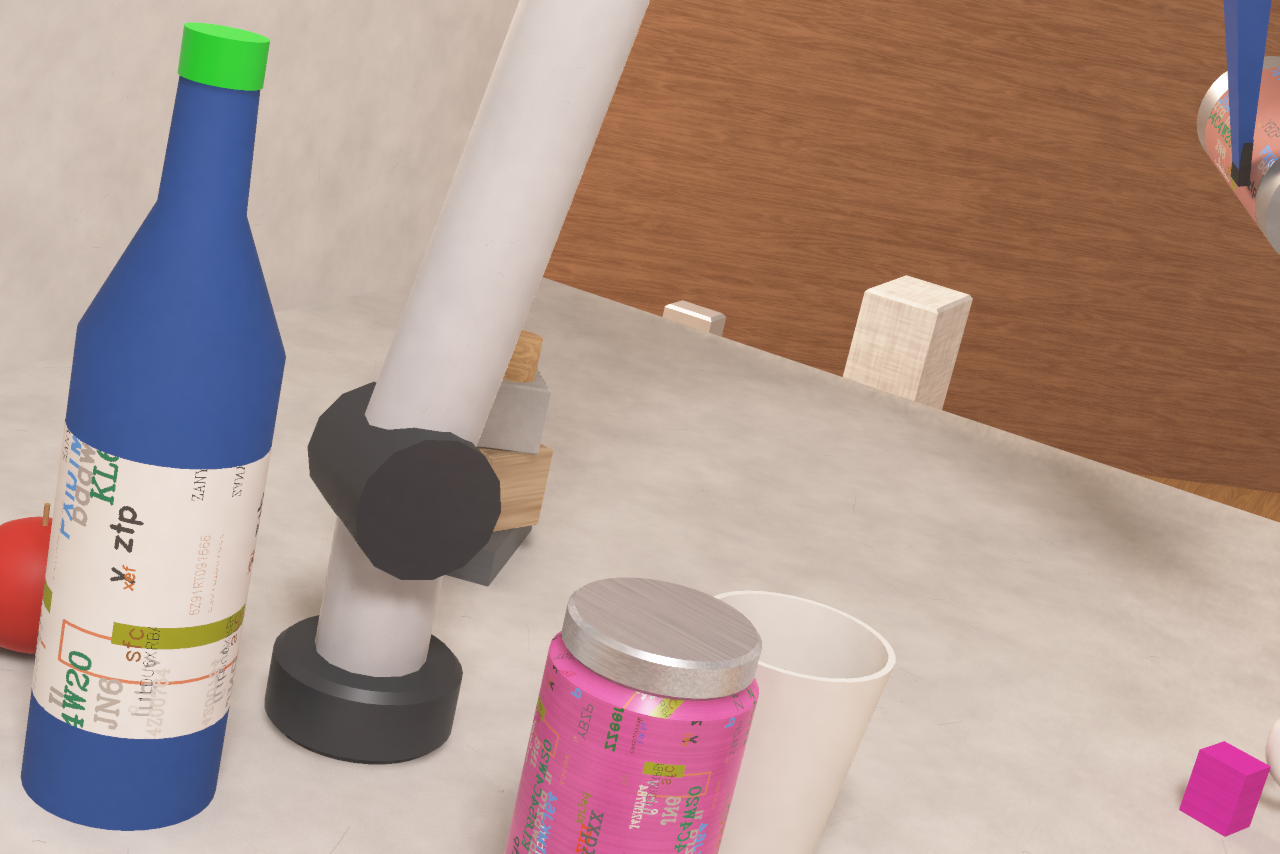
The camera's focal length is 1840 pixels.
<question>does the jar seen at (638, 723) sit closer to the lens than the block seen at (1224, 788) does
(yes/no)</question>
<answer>Yes</answer>
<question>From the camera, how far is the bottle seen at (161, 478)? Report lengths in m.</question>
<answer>0.659 m</answer>
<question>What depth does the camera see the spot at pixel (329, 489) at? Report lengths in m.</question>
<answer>0.781 m</answer>
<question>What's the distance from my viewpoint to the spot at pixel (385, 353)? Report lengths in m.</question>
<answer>1.365 m</answer>
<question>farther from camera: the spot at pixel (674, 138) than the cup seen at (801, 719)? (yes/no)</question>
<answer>Yes</answer>
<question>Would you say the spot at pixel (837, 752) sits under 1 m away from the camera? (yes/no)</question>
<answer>Yes</answer>
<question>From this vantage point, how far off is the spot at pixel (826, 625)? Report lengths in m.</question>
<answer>0.799 m</answer>
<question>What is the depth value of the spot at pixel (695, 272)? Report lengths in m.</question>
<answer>4.007 m</answer>
